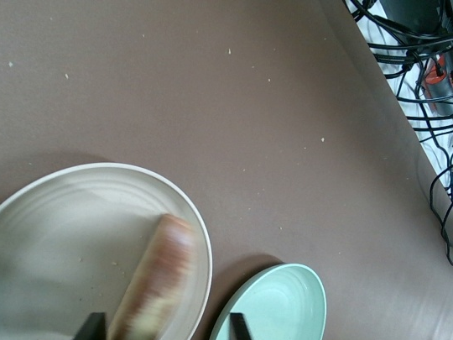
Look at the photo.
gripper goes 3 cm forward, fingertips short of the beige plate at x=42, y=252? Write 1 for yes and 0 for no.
1

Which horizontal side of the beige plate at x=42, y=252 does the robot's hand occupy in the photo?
right

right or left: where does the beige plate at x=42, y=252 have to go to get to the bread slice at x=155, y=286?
right

